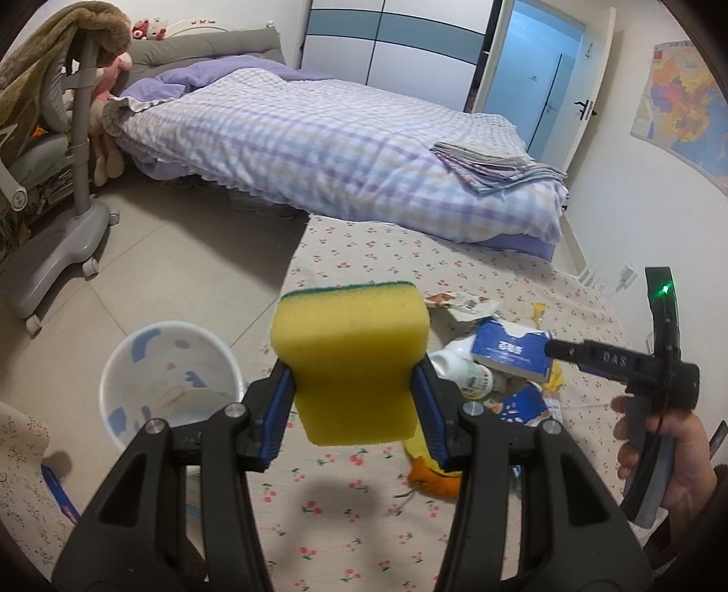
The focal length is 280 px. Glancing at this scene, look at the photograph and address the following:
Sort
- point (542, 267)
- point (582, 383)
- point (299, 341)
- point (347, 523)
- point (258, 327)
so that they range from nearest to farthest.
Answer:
point (299, 341)
point (347, 523)
point (582, 383)
point (542, 267)
point (258, 327)

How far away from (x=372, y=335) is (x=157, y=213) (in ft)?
3.857

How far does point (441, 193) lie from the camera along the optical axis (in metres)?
0.460

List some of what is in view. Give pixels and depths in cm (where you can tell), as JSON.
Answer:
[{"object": "yellow sponge", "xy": [351, 360], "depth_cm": 10.3}, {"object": "door", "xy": [556, 102]}, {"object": "checked quilt", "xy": [341, 150], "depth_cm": 53.8}, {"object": "cherry-print tablecloth", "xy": [364, 255], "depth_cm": 42.2}, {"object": "blue carton", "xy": [510, 349], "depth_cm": 26.9}, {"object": "torn wrapper", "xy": [460, 303]}]

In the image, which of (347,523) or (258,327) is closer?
(347,523)

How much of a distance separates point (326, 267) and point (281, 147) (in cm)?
35.7

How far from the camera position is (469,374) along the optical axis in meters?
0.225

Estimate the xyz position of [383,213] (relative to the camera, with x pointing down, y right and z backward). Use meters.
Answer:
(-0.138, 0.057, -0.517)

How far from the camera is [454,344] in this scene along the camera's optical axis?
28.8cm

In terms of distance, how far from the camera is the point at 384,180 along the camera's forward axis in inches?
20.19

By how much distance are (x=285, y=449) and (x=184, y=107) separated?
3.399 feet

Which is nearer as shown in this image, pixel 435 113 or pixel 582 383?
pixel 582 383

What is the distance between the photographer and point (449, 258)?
0.453 m

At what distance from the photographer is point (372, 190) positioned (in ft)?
1.714

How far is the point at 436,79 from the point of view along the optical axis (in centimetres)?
171.7

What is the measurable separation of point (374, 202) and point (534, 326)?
0.364 metres

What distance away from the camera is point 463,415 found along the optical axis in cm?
7.0

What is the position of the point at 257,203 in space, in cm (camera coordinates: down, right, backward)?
(-30.0, -34.6, -94.5)
